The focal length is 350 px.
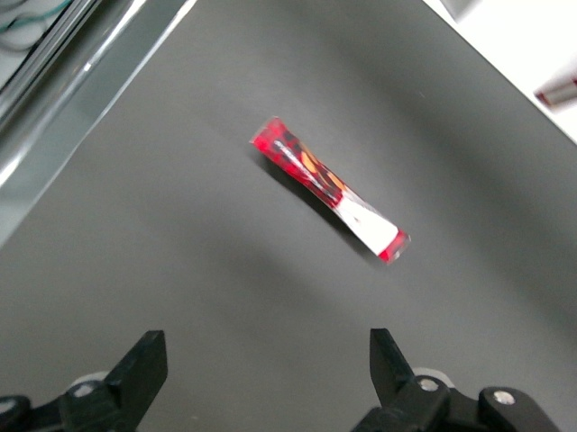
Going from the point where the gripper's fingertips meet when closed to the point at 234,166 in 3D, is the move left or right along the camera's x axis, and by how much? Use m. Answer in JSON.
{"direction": "left", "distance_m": 0.069}

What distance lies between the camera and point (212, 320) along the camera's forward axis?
524 millimetres

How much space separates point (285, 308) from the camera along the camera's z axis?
52.0cm

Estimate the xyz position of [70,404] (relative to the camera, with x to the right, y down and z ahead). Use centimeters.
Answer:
(-6.2, 5.2, 9.8)

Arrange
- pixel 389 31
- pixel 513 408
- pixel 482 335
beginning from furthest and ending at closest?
pixel 482 335
pixel 389 31
pixel 513 408

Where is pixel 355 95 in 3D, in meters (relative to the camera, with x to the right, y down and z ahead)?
(0.090, -0.175, 0.488)

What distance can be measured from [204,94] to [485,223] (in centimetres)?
44.3

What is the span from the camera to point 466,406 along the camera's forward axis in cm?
10.0

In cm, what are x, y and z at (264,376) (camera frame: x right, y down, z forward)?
(-4.0, 23.8, 53.0)

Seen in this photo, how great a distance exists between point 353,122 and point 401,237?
0.185 meters

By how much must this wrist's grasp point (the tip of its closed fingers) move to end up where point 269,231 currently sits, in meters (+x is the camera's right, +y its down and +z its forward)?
(-0.020, -0.036, 0.346)

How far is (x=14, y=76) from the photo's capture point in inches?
18.79

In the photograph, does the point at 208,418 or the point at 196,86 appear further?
the point at 208,418

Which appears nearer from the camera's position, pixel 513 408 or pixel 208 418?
pixel 513 408

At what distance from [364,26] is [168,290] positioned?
0.470m

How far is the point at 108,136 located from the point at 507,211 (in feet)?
1.915

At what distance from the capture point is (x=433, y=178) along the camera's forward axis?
19.58 inches

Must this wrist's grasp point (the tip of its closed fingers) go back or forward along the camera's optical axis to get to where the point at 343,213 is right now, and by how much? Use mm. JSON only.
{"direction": "forward", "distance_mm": 234}

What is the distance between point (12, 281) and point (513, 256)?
2.450 feet

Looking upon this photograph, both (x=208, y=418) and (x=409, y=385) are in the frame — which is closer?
(x=409, y=385)

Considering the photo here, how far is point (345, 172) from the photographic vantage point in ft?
1.638

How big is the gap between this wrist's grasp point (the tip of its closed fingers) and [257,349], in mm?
392

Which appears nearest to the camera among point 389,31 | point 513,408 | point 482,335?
point 513,408

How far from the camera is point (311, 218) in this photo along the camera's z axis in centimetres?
50.7

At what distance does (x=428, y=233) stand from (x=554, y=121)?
0.758 ft

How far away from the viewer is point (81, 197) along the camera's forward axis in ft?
1.677

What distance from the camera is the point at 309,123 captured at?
494mm
